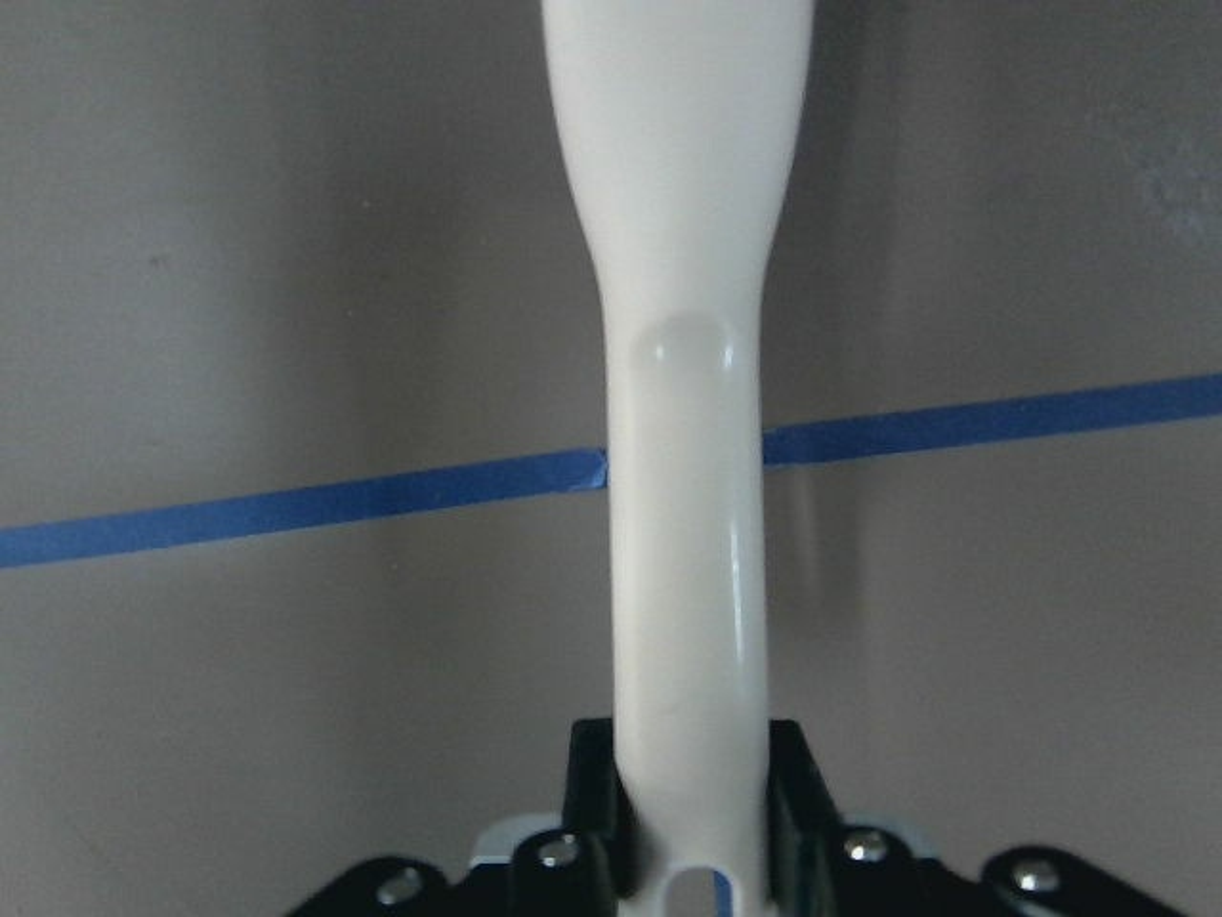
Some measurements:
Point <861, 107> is 0 mm above the table.
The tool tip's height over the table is 61 mm.
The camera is 191 mm above the table.
